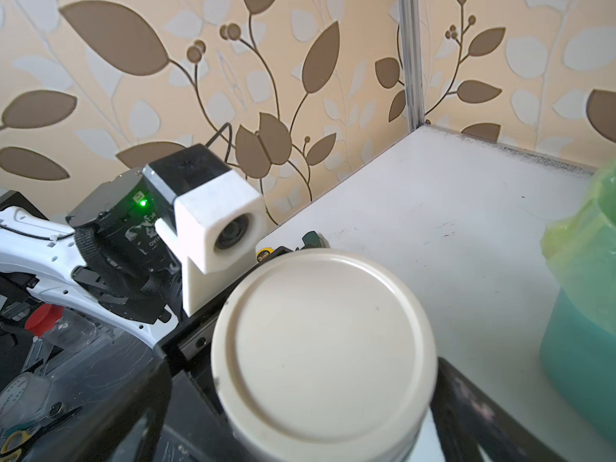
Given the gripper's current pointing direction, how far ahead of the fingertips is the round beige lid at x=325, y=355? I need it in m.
0.008m
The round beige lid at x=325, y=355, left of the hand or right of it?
right
